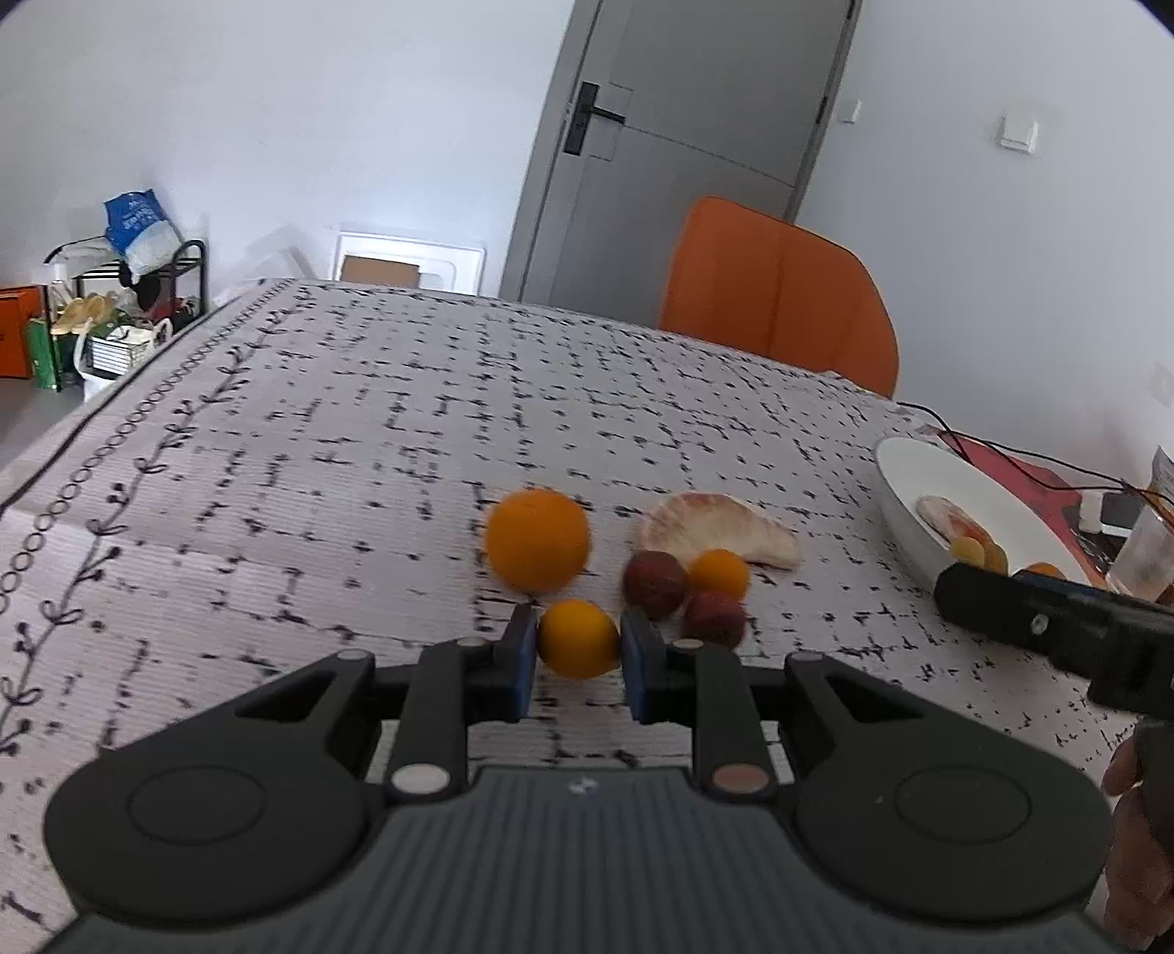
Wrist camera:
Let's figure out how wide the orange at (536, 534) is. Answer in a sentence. I'd estimate 1.5 inches.
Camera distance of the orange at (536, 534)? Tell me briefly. Looks like 7.2 inches.
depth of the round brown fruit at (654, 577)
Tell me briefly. 7.5 inches.
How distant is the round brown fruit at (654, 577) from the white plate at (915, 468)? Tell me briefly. Looks like 10.4 inches.
